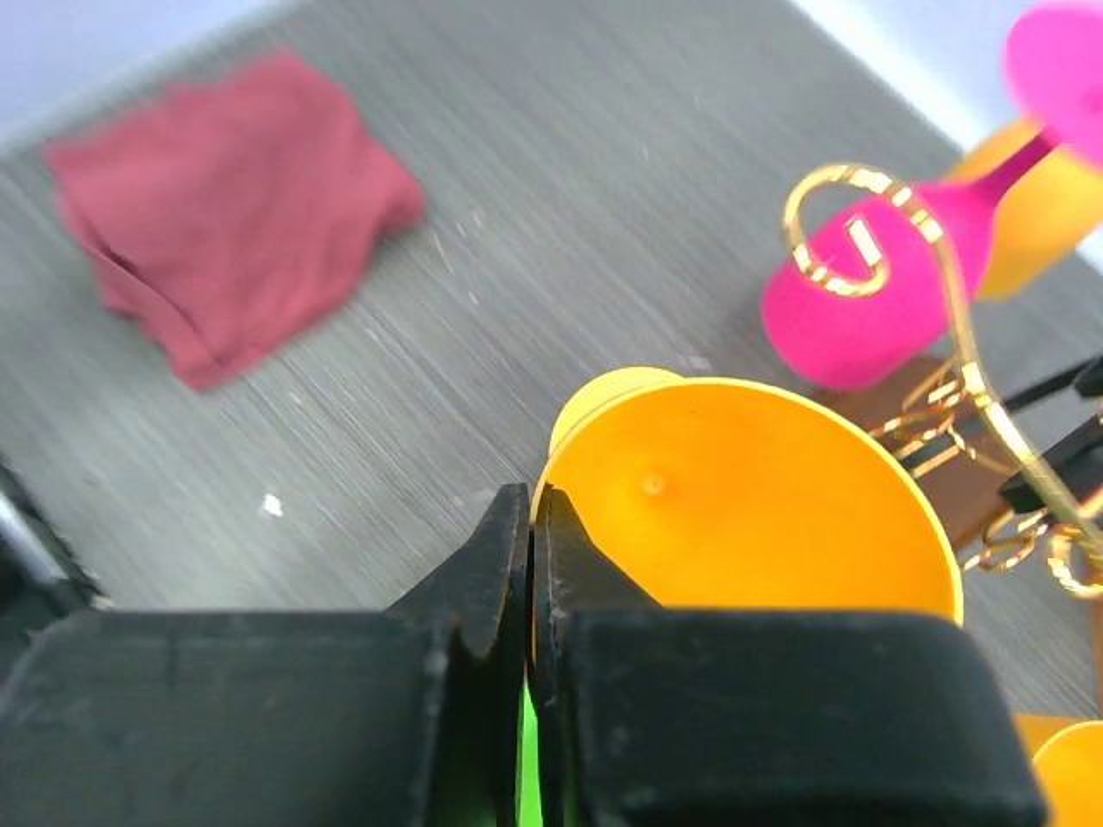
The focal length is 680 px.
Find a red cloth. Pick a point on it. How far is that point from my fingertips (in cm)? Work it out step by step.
Where the fingertips would meet: pixel (532, 502), depth ≈ 14.9 cm
Red cloth: pixel (228, 211), depth ≈ 43.5 cm
Forward = object depth - fingertip depth = 43.5 - 14.9 = 28.6 cm
Right of the fingertips ≈ -20.1 cm
Down from the fingertips ≈ -15.4 cm
Total distance = √(forward² + right² + down²) = √(28.6² + (-20.1)² + (-15.4)²) = 38.2 cm
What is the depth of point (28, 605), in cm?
36.9
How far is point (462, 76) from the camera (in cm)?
52.7
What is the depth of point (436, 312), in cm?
46.1
